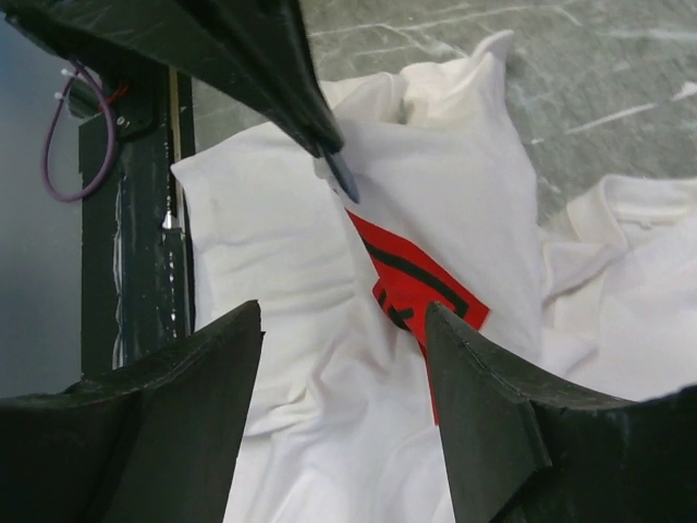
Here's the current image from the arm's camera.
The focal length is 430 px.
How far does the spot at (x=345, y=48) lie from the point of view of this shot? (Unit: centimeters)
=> 40.7 centimeters.
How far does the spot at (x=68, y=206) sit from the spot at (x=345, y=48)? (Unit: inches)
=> Estimated: 14.1 inches.
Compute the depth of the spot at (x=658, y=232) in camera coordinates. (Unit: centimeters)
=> I'd say 27.0 centimeters.
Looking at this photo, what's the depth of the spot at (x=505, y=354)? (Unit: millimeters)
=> It's 97 millimeters away.
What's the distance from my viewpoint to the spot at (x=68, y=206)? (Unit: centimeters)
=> That's 48.7 centimeters.
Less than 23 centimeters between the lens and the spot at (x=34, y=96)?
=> No
